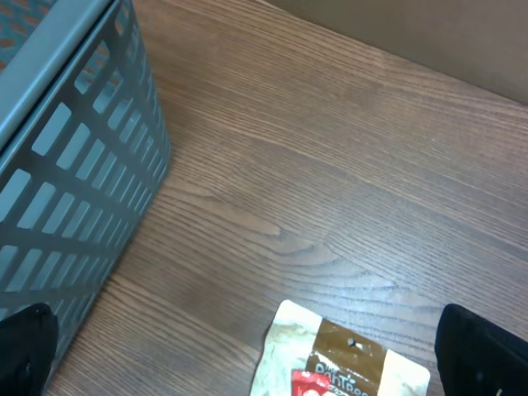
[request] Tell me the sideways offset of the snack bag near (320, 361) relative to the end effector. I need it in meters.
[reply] Right 0.075 m
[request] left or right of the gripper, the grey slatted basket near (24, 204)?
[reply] Left
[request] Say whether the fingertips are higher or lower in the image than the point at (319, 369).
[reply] Higher
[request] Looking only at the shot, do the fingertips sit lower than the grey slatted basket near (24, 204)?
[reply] Yes
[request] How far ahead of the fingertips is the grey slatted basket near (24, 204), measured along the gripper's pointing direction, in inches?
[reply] 3.4 in
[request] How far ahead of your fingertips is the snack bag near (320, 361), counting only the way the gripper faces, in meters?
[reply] 0.168 m
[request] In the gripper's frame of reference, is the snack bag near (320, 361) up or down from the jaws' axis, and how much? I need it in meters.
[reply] Down 0.218 m
